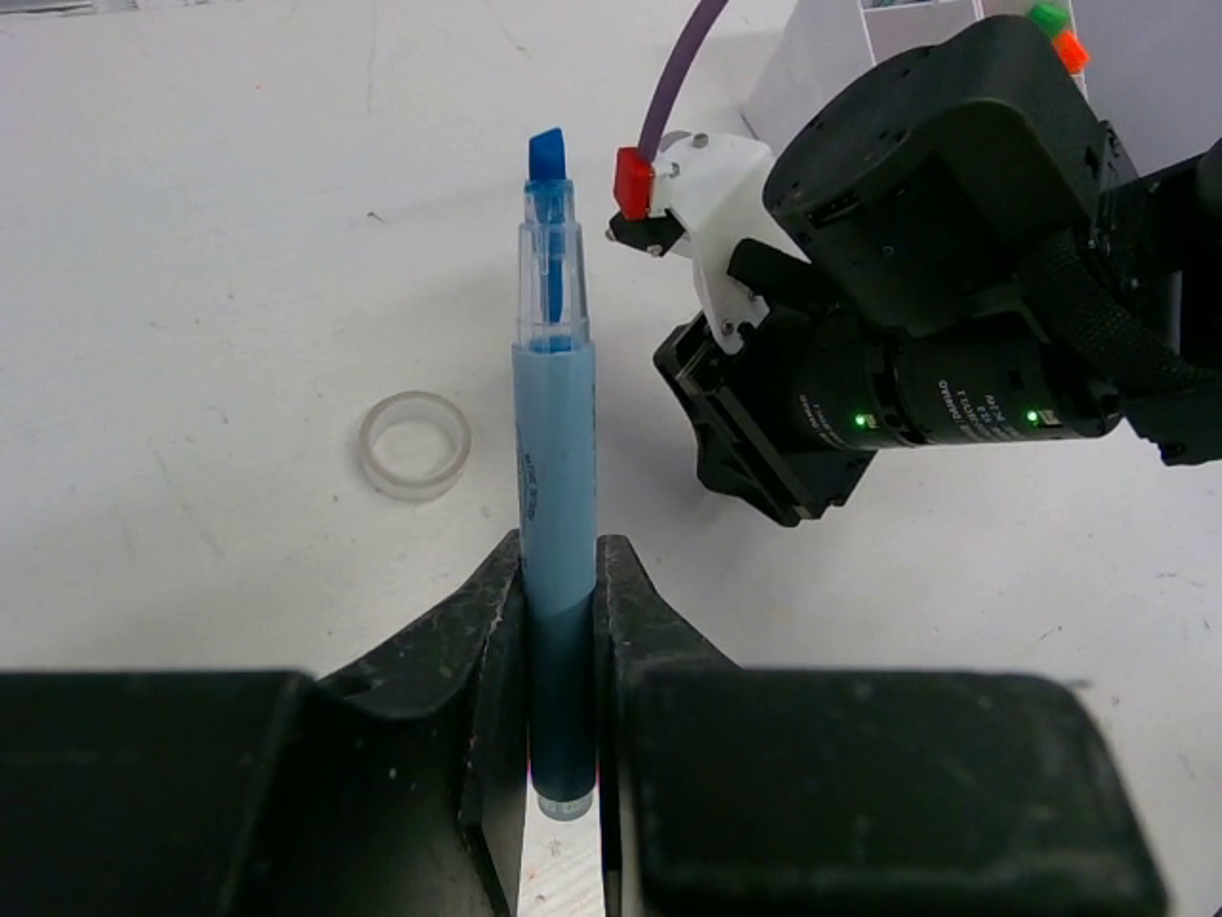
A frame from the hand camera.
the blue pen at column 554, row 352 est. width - 1 centimetre
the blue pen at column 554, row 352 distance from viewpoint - 10 centimetres
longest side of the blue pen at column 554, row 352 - 10 centimetres
